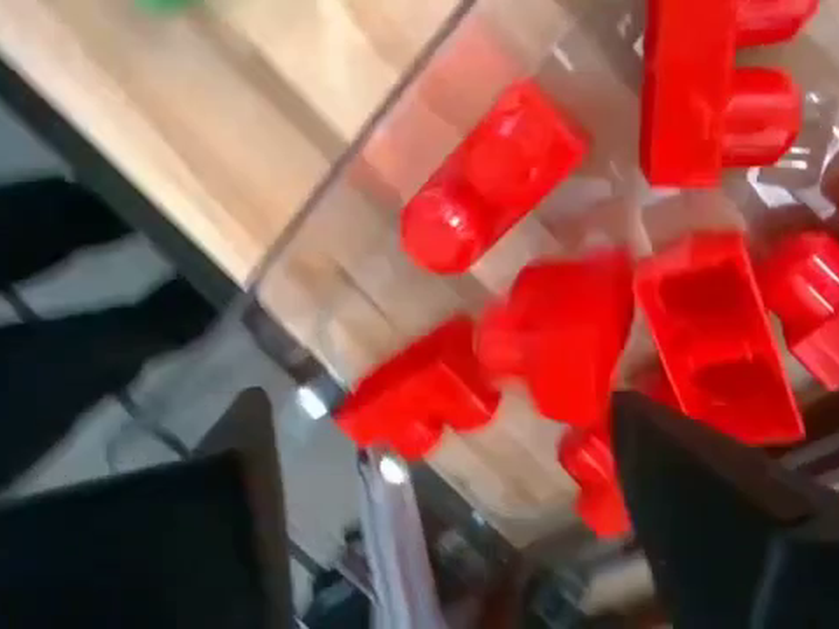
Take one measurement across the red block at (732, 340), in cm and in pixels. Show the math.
Actual span ≈ 3.1 cm
Edge pixels: (661, 363), (771, 328)
Span in the image = √((771 - 661)² + (363 - 328)²) = 115 px
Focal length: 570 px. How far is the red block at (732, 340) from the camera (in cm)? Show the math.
Depth = focal length × actual span / span in the image = 570 × 3.1 / 115 = 15.4 cm
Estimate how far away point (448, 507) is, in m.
0.280
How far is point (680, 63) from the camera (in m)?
0.143
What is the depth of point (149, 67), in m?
0.231
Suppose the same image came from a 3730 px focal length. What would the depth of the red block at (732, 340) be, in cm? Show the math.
Depth = focal length × actual span / span in the image = 3730 × 3.1 / 115 = 100.5 cm
